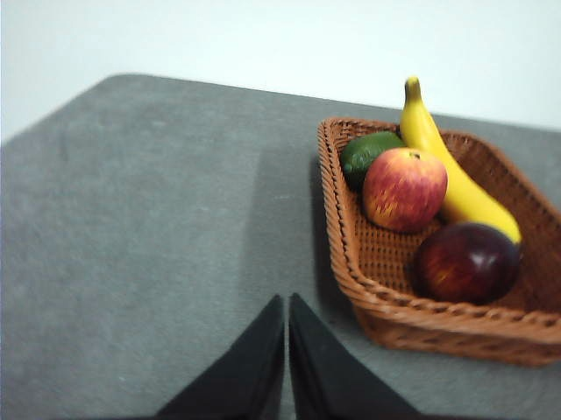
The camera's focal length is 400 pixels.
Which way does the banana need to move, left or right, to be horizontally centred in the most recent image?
Left
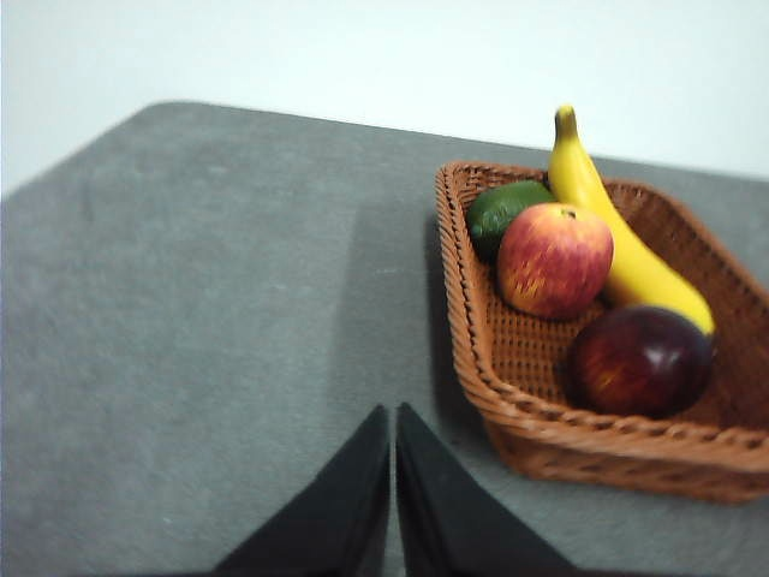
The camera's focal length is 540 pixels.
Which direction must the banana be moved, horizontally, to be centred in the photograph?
Left
